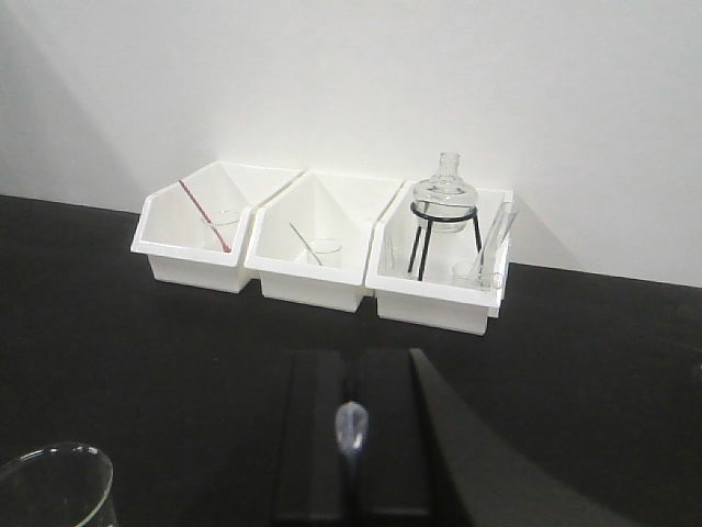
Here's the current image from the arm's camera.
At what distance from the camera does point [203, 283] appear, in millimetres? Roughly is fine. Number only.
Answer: 716
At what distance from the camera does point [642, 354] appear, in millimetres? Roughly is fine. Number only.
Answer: 602
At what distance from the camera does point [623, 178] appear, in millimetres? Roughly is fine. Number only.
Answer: 712
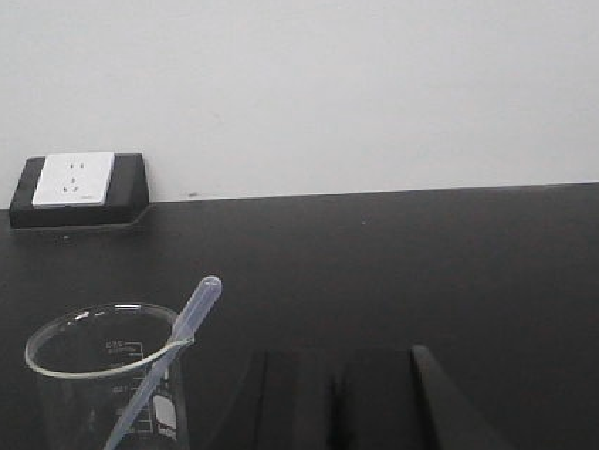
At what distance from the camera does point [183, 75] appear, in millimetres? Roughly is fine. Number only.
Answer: 877
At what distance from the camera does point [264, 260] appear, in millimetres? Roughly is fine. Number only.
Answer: 695
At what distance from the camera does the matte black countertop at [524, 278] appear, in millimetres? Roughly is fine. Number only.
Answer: 612
